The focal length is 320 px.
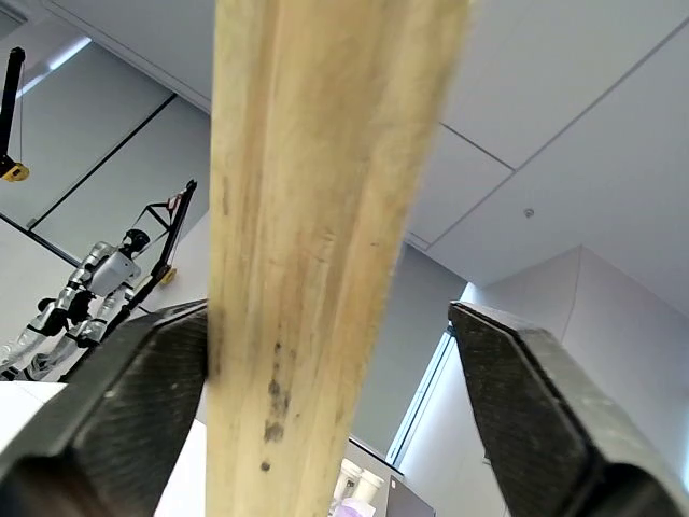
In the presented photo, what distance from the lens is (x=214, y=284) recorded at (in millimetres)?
78

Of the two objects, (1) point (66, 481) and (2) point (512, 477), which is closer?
(1) point (66, 481)

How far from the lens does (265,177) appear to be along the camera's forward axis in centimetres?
6.7

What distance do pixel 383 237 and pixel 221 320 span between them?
0.044 m

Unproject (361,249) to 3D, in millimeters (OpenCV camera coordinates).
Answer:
(4, -7, 72)

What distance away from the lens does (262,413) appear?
85mm

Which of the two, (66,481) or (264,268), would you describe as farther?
(264,268)

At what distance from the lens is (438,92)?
0.209ft

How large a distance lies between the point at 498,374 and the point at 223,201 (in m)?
0.071

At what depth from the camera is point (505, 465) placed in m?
0.068

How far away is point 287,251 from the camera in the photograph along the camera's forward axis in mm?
71

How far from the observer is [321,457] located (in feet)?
0.301

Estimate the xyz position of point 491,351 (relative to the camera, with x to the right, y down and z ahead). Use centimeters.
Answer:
(3.4, 1.6, 7.6)

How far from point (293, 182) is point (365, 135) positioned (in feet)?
0.056

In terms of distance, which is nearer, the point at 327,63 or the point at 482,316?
the point at 327,63

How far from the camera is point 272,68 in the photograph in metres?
0.062

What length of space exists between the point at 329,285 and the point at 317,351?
1.7 cm

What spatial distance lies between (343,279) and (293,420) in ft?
0.135

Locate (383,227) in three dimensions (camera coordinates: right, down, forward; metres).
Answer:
(0.009, -0.012, 0.072)

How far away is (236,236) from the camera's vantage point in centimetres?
7.3

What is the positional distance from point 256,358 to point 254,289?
0.058 feet
